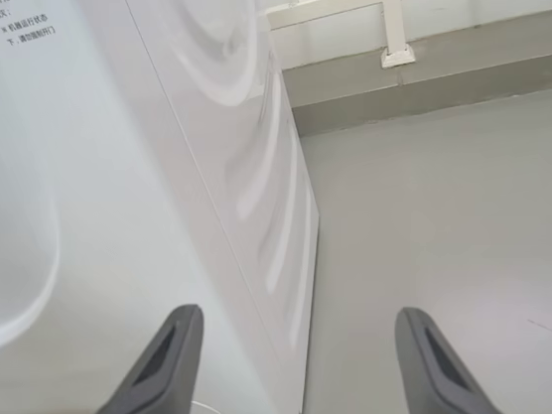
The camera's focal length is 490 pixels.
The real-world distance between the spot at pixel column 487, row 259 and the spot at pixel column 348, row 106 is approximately 513 mm.
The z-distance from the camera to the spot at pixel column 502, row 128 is 914 mm.
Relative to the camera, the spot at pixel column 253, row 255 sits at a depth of 456 mm.
